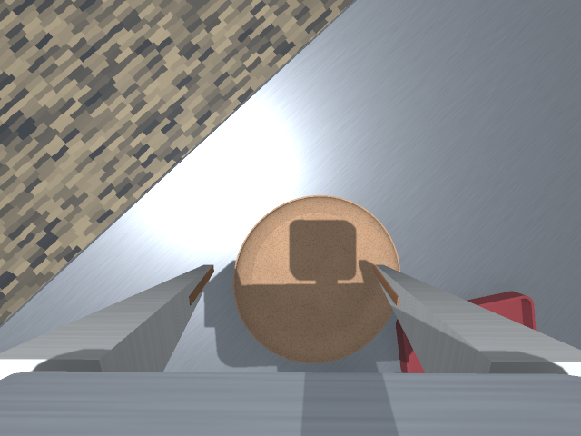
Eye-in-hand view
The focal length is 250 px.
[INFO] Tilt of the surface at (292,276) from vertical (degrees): 90
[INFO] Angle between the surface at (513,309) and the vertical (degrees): 90
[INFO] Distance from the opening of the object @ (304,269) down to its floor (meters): 0.012
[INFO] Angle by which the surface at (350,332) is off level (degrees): 30
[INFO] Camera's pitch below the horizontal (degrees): 83
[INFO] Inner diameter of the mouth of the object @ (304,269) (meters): 0.129
